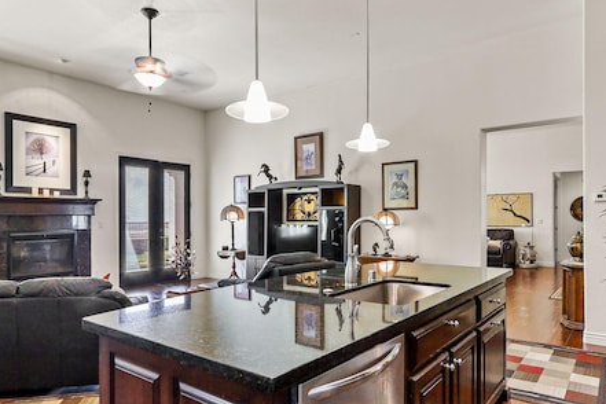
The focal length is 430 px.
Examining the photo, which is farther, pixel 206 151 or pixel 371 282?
pixel 206 151

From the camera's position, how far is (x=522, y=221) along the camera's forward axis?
10.4m

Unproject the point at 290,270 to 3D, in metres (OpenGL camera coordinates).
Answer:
(-0.10, -0.55, -3.41)

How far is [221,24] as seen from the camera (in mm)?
4795

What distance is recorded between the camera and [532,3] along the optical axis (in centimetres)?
439

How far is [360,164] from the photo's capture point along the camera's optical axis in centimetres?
652

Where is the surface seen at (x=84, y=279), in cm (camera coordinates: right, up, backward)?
(-152, -54, -297)

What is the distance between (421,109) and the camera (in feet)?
19.4

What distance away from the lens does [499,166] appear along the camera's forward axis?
10918 mm

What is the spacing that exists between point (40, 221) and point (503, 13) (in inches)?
255

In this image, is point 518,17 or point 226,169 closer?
point 518,17

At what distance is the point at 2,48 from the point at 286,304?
5790 millimetres

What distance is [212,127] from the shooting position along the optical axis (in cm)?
855

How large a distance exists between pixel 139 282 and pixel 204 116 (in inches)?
136

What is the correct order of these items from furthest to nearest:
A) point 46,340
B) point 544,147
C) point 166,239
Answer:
point 544,147, point 166,239, point 46,340

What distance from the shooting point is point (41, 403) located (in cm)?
278

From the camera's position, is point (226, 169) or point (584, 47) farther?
point (226, 169)

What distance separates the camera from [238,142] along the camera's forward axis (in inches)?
319

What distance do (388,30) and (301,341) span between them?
4547 mm

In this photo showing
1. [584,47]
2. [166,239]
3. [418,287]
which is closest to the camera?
[418,287]

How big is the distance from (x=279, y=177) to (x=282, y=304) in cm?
579

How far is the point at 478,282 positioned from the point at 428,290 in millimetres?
300

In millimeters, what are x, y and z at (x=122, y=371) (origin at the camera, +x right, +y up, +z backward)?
(-608, -574, -1432)
